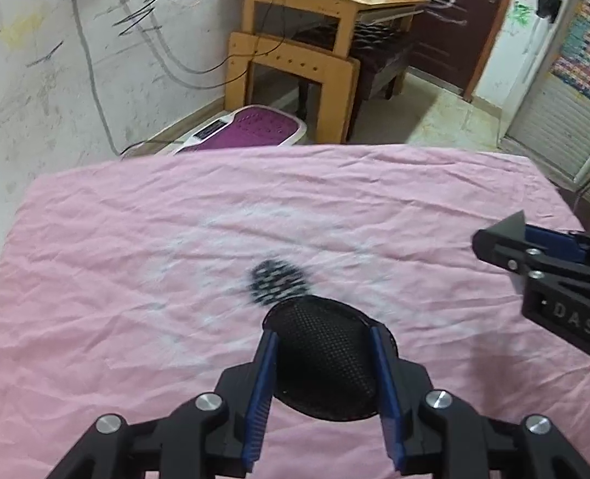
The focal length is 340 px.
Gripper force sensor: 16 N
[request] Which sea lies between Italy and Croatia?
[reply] The Adriatic Sea
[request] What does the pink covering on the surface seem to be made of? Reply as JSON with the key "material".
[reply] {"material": "fabric"}
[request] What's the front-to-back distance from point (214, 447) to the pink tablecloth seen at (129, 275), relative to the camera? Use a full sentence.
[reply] Relative to the camera, the pink tablecloth seen at (129, 275) is deeper than point (214, 447) by 132 mm.
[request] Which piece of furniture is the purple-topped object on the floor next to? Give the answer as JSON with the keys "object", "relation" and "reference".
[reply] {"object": "purple-topped object", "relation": "next to", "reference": "wooden chair"}
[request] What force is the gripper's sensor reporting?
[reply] The gripper's force sensor reports 16 N.
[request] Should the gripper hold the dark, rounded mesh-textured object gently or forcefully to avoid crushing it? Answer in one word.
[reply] Gently
